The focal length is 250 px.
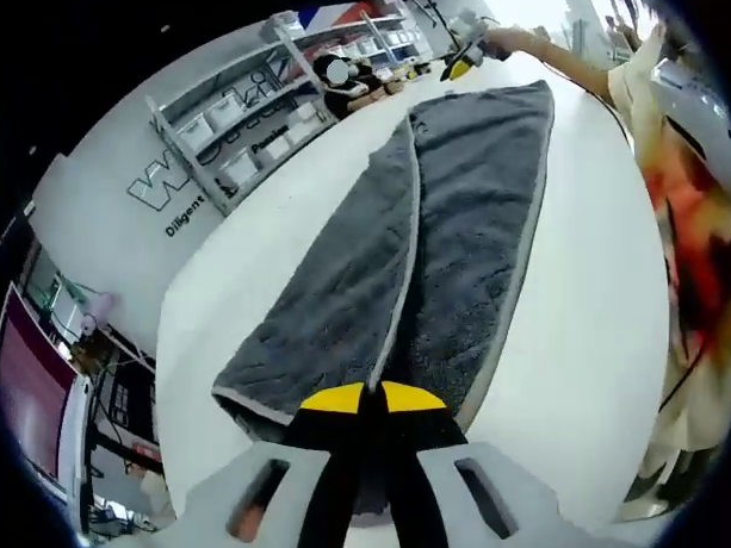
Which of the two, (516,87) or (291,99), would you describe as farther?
(291,99)

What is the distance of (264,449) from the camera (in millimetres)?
63

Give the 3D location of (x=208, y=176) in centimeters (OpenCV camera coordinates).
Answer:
(-126.6, -77.5, 163.8)

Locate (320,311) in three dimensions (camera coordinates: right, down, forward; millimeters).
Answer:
(-35, 29, 191)

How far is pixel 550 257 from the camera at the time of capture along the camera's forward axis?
0.130m

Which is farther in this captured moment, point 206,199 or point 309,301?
point 206,199

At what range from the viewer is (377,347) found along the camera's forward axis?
14.5 cm

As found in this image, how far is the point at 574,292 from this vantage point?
0.107 metres

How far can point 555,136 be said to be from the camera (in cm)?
20.3

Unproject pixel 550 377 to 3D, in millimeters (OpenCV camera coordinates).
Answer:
(89, 50, 90)

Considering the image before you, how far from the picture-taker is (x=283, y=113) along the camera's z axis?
2.509m

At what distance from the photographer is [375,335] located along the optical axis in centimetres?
15.2

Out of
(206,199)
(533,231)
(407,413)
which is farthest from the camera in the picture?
(206,199)

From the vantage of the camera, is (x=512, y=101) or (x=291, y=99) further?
(x=291, y=99)

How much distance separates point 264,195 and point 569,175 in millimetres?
799

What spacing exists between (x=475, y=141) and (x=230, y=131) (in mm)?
2852

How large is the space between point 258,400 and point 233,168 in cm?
233.8

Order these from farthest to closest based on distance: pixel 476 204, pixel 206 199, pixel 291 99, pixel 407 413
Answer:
pixel 291 99, pixel 206 199, pixel 476 204, pixel 407 413

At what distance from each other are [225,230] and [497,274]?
82.8 cm

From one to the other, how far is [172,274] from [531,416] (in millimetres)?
2824

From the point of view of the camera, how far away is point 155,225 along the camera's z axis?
6.030ft

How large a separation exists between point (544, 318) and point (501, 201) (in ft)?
0.360

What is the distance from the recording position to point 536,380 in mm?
94
